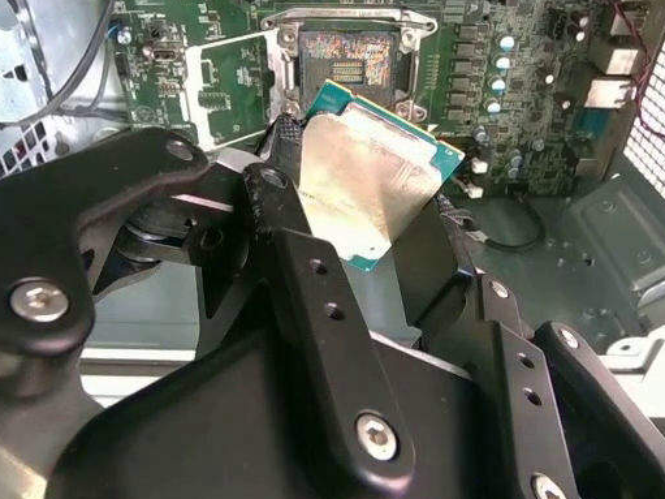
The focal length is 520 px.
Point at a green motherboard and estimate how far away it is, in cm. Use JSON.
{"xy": [452, 12], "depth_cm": 29.5}
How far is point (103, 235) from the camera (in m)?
0.084
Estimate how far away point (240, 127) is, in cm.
34.1
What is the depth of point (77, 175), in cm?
8.3
